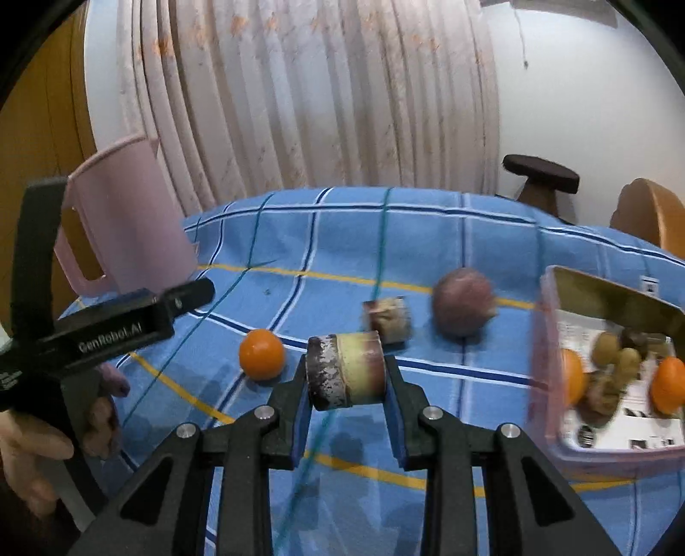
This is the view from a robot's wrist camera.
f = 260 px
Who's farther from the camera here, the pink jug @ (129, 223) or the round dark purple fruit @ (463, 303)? the pink jug
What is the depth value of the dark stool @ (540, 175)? 48.7 inches
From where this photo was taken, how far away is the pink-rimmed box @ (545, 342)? 5.3 inches
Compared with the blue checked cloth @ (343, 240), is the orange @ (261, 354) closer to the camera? yep
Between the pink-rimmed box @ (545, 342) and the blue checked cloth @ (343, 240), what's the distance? 8.1 inches
